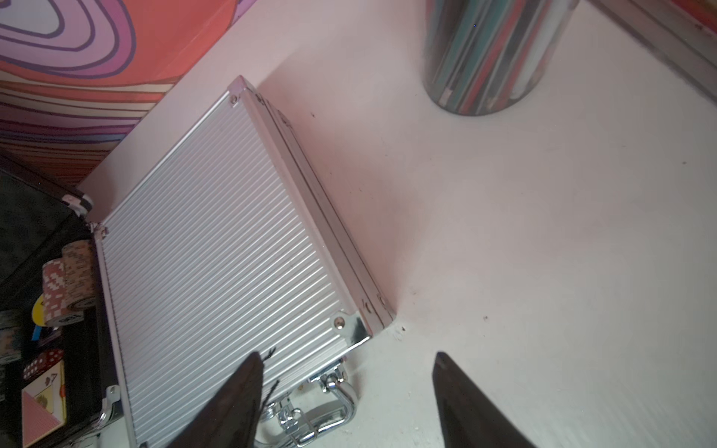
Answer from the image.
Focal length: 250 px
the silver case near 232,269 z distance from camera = 18.4 centimetres
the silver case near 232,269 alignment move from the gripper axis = 8.6 centimetres to the left, 2.3 centimetres down
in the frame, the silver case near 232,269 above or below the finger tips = above
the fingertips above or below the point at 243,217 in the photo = below
